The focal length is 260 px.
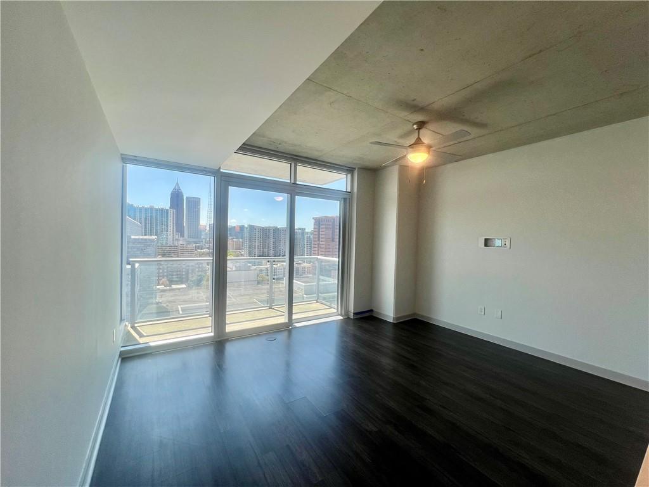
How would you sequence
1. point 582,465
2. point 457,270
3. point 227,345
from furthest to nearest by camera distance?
point 457,270, point 227,345, point 582,465

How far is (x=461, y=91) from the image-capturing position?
2.18 meters

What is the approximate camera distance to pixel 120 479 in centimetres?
148

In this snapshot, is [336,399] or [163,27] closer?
[163,27]

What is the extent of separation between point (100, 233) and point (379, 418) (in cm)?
259

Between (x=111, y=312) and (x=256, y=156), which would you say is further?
(x=256, y=156)

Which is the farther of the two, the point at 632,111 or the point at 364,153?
the point at 364,153

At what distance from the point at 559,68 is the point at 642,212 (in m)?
1.88

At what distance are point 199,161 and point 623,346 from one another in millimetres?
5061

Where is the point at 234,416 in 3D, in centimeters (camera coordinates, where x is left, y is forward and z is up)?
(71, 203, -137)

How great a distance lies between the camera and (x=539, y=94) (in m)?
2.20

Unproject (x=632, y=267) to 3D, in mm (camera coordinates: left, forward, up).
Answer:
(-3157, 2615, -243)

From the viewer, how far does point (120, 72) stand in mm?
1431

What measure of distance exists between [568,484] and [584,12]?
275 cm

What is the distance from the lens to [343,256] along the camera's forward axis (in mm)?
4715

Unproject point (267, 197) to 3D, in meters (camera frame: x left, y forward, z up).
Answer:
(0.87, 3.87, 0.70)

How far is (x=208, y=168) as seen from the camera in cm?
337

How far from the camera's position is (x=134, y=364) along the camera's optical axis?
280cm

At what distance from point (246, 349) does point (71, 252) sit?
2386 millimetres

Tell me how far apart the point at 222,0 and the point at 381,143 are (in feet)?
5.80

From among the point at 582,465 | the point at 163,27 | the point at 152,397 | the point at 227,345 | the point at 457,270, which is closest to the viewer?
the point at 163,27

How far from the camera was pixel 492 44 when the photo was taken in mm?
1662

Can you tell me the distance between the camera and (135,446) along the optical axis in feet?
5.65
